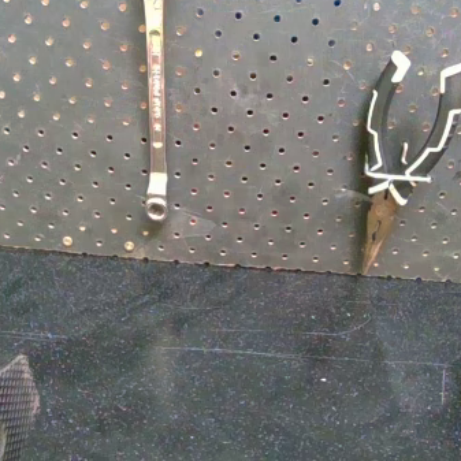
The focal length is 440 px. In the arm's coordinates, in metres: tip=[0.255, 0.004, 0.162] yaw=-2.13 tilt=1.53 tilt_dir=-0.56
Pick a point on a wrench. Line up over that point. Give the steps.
Wrench: at (156, 92)
Spot straight below the gripper: below the picture
Error right in the picture ≈ -0.072 m
Error up in the picture ≈ 0.241 m
Picture right, in the arm's axes = (cos(yaw), sin(yaw)) = (cos(-2.13), sin(-2.13)) = (-0.531, -0.848)
Picture up, in the arm's axes = (-sin(yaw), cos(yaw)) = (0.848, -0.531)
Move = error right × picture right + error up × picture up = -0.072 × (-0.531, -0.848) + 0.241 × (0.848, -0.531) = (0.243, -0.067) m
New position = tip + move = (0.255, 0.004) + (0.243, -0.067) = (0.498, -0.063) m
Distance to move = √(0.243² + (-0.067)²) = 0.252 m
Lined up before moving (within 0.02 m)? 0.252 ≥ 0.02, so no
